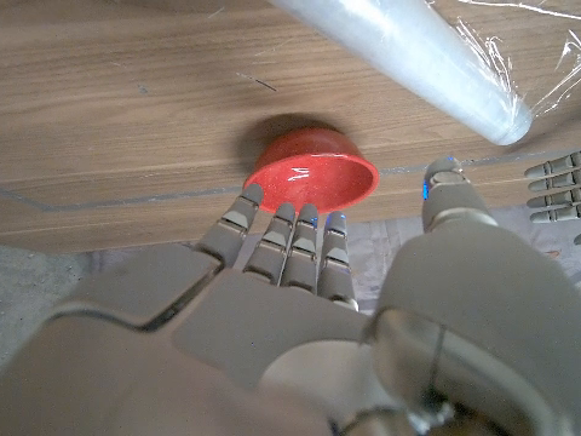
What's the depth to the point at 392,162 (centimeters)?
39.5 centimeters
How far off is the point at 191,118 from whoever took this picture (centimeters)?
28.5 centimeters
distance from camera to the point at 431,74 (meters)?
0.191 meters
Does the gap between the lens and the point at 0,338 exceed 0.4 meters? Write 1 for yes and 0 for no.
1
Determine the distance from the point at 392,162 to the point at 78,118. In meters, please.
0.372 meters
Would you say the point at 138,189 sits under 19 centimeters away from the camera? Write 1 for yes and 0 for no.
0
